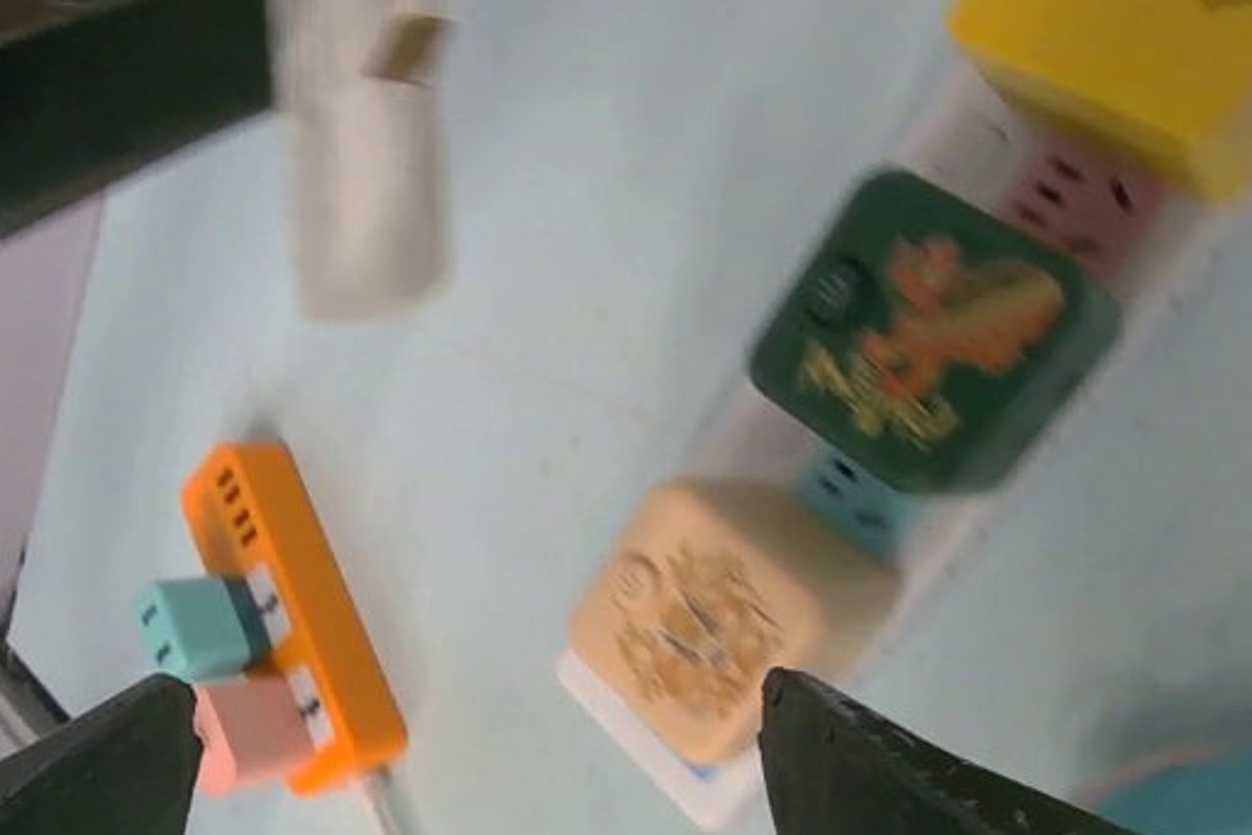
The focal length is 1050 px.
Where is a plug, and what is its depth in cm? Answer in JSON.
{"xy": [201, 621], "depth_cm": 43.4}
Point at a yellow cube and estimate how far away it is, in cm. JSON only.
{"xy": [1192, 72], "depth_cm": 18.9}
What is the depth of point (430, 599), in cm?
43.6
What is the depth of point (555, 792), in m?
0.397
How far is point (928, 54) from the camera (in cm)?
30.3
